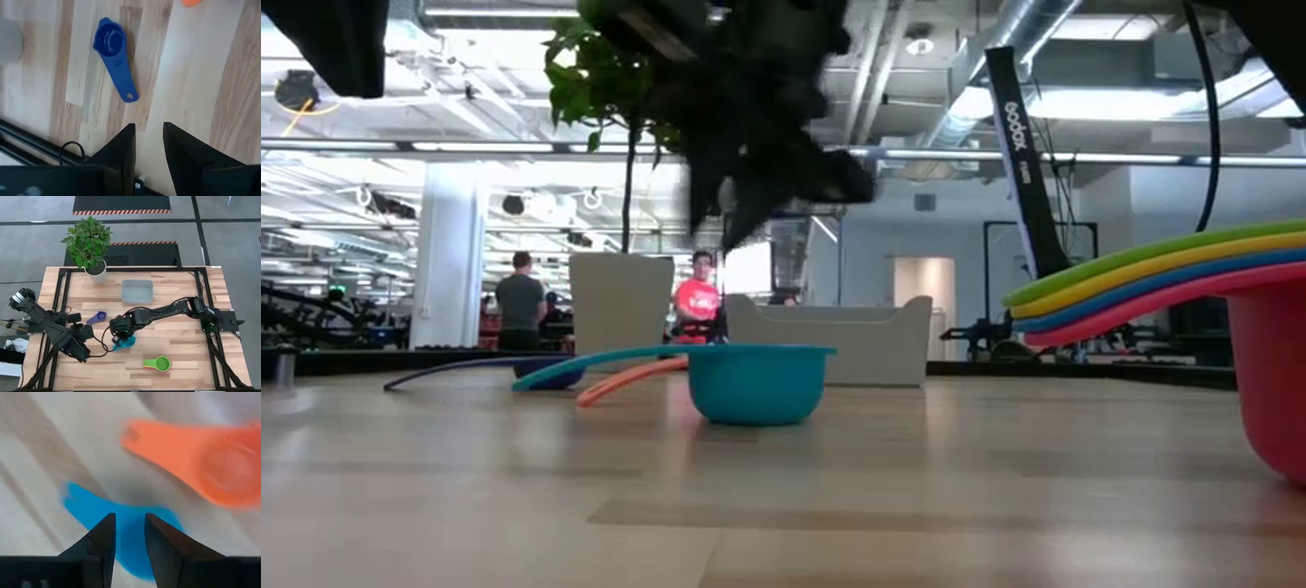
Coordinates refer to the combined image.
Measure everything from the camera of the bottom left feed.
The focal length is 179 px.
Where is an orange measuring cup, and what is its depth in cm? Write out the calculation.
Pixel: (232, 465)
Endpoints: (203, 496), (204, 427)
Apparent size = √((204 - 203)² + (496 - 427)²) = 69 px
True size ≈ 5.9 cm
Depth = focal length × true size / apparent size = 179 × 5.9 / 69 = 15.3 cm
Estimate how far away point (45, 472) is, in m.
0.211
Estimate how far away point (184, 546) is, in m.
0.066
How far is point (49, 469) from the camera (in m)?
0.208
